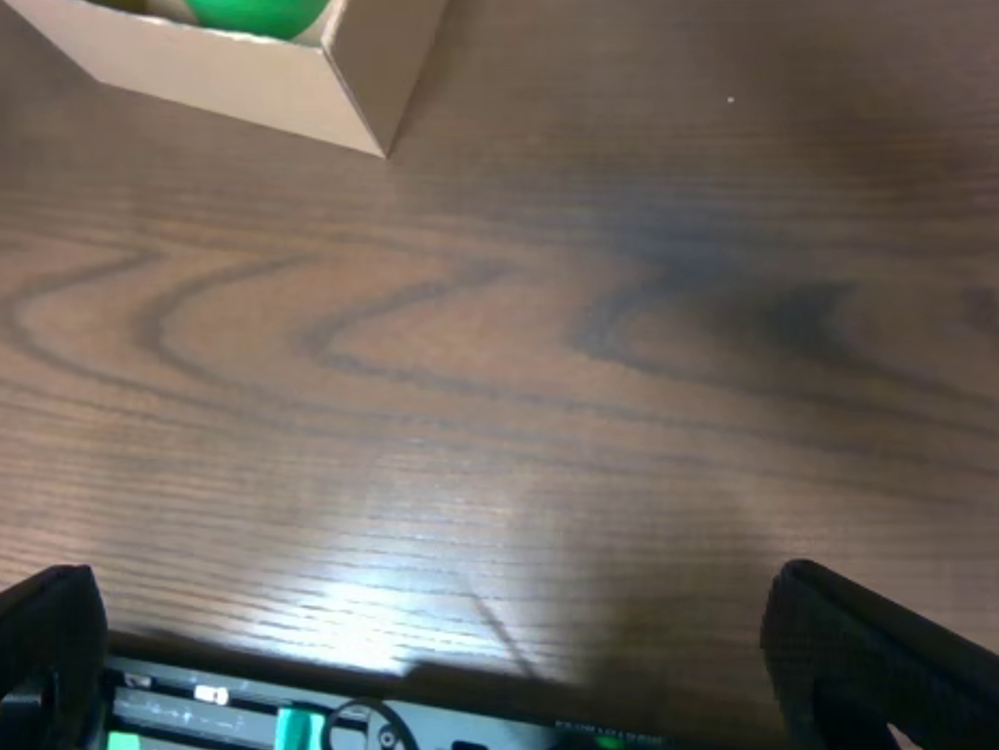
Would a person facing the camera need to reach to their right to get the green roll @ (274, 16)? Yes.
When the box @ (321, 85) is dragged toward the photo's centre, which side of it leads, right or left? Right.
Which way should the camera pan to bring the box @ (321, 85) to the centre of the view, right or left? Left.
